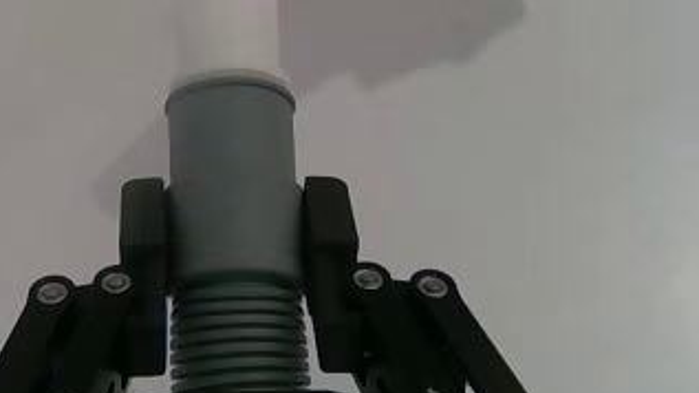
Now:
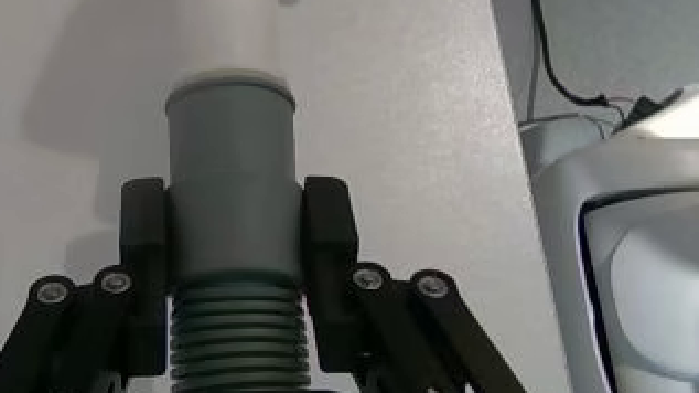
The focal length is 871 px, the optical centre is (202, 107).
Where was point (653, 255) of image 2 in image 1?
out of view
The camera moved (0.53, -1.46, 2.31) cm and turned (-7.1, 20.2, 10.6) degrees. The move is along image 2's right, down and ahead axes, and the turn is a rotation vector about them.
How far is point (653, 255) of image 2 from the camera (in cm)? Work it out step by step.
In image 1: out of view, so can't triangulate
Estimated depth: about 63.2 cm
